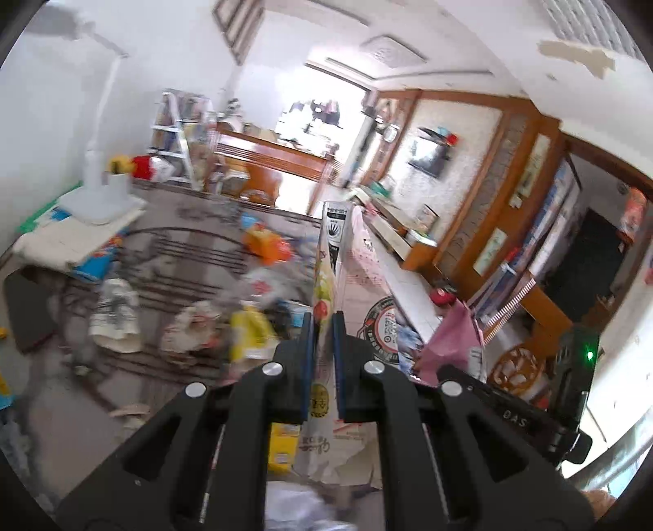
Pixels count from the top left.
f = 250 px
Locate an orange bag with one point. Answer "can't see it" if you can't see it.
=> (x=265, y=245)
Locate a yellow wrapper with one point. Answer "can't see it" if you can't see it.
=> (x=249, y=331)
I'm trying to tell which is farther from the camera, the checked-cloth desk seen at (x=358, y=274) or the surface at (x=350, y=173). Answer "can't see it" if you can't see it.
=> can't see it
